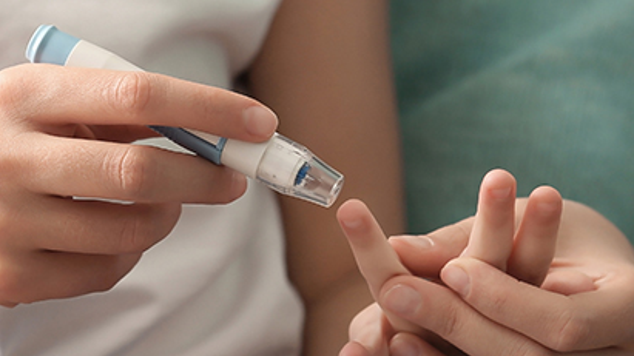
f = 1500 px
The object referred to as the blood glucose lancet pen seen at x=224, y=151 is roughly 10.8 cm long.
